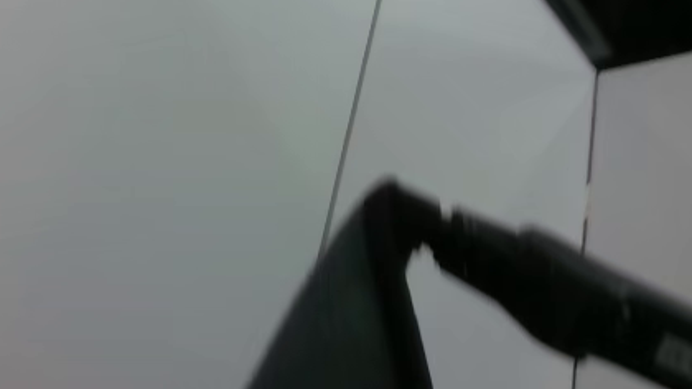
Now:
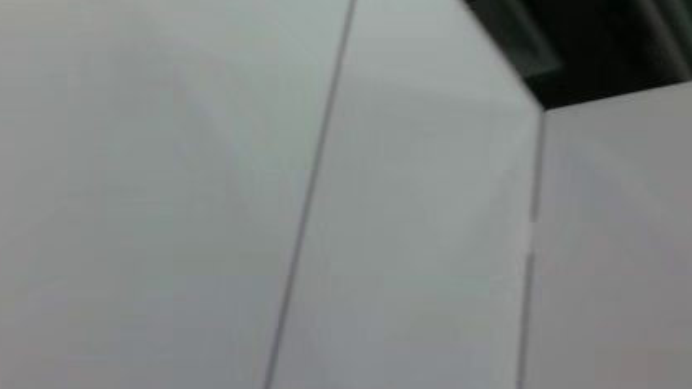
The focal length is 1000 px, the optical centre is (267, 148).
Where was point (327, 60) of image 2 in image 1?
[365, 1]
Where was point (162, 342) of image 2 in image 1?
[188, 283]
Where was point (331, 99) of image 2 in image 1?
[371, 42]
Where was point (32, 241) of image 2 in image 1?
[46, 167]
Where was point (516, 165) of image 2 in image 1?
[569, 126]
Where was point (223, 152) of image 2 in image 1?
[254, 89]
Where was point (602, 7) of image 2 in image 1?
out of view
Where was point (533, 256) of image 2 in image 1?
[587, 222]
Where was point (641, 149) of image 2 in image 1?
out of view
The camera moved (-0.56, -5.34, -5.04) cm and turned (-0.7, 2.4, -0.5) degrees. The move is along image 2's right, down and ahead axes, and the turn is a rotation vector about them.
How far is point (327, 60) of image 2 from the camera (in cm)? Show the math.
Match in image 1: (365, 1)
Lens distortion: small
Corrected for the turn = (365, 1) rotated by (0.7, -2.4, 0.5) degrees = (324, -10)
Disparity in y = -10 - 60 = -70 px
Pixels from centre = -10 - 148 = -158 px
Depth = (focal length * move down - pixels from centre * move ahead) / disparity = (1000 * (-5.34) - (-158) * (-5.04)) / (-70) = (-5340 - 796.32) / (-70) = -6136.32 / (-70) = 87.7 cm
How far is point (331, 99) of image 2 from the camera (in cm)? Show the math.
Match in image 1: (371, 42)
Lens distortion: small
Corrected for the turn = (371, 42) rotated by (0.7, -2.4, 0.5) degrees = (330, 31)
Disparity in y = 31 - 99 = -68 px
Pixels from centre = 31 - 148 = -117 px
Depth = (focal length * move down - pixels from centre * move ahead) / disparity = (1000 * (-5.34) - (-117) * (-5.04)) / (-68) = (-5340 - 589.68) / (-68) = -5929.68 / (-68) = 87.2 cm
